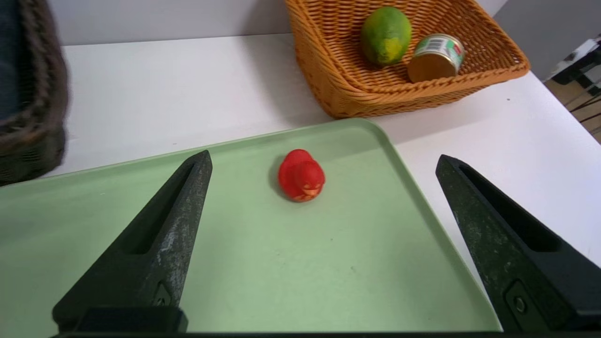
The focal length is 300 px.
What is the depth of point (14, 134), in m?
0.165
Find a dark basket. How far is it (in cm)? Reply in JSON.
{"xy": [32, 132], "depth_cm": 16.9}
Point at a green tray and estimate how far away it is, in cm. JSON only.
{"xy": [336, 263], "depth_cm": 27.8}
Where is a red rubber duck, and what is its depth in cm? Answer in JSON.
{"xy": [301, 177], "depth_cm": 27.3}
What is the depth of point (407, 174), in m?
0.340
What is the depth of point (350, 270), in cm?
27.8
